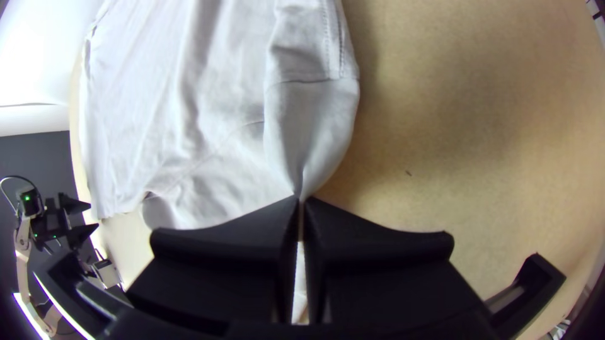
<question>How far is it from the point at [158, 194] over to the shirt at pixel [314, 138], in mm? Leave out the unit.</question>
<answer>165</answer>
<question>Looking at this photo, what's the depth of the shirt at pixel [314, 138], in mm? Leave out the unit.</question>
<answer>101</answer>
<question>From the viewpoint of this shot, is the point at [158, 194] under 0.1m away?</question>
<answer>no</answer>
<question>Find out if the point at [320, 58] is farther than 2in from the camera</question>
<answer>yes</answer>
